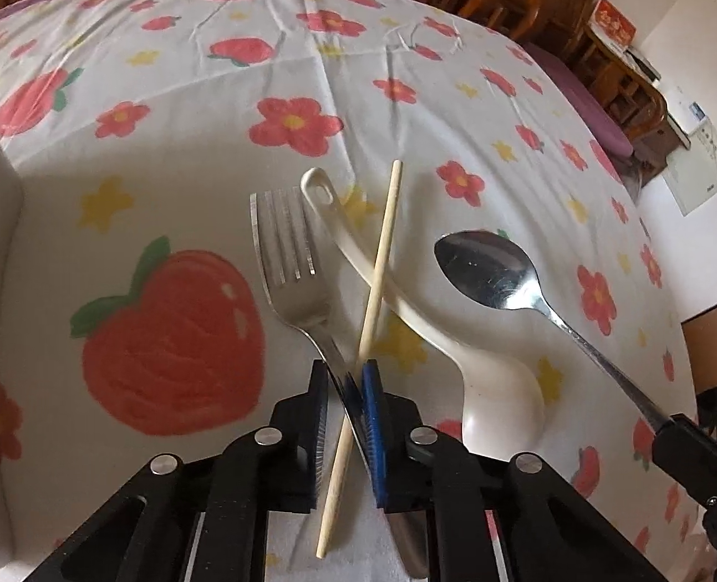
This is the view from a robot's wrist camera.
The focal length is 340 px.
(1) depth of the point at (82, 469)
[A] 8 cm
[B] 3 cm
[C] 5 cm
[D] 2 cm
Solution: A
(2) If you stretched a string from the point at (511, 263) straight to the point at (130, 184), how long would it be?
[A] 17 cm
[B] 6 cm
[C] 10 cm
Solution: A
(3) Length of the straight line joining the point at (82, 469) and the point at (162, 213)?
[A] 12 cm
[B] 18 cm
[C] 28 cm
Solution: A
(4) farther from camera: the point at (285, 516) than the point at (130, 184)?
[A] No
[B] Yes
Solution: A
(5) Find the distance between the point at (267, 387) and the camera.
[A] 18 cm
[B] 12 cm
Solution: B
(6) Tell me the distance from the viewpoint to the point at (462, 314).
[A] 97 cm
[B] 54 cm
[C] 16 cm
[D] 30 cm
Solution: C
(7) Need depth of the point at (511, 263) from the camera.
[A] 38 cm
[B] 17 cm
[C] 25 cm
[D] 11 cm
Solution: D
